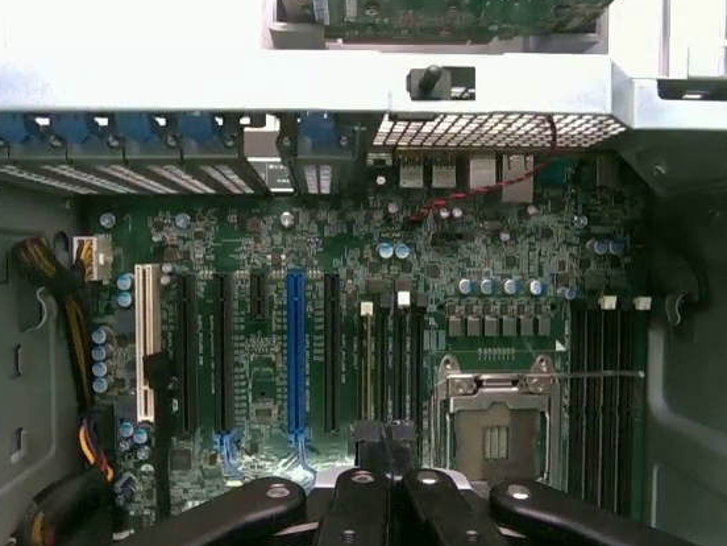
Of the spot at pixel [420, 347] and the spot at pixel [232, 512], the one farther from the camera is the spot at pixel [420, 347].
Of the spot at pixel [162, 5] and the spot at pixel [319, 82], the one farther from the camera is the spot at pixel [162, 5].
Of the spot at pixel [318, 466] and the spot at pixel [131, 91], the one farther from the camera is the spot at pixel [318, 466].
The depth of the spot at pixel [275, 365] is 29.5 cm.
